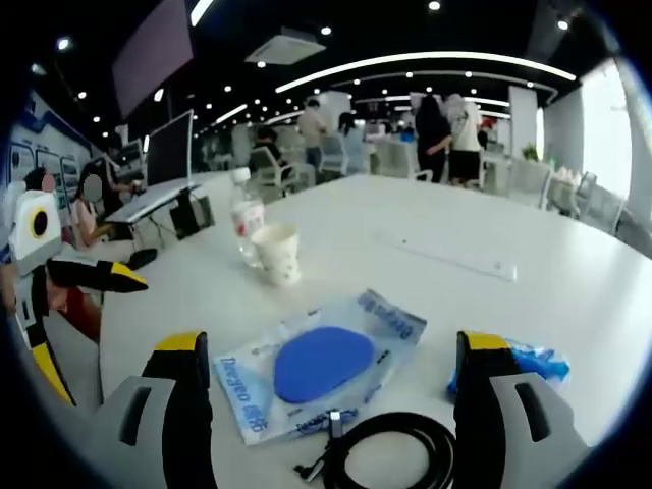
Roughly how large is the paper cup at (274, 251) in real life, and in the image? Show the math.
Real size ≈ 9.6 cm
Opposite edges: (273, 224), (277, 285)
Size in pixels = sqrt((277 - 273)^2 + (285 - 224)^2) = 61 px
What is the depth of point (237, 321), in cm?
25.9
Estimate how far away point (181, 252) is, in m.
0.457
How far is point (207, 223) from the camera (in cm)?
173.2
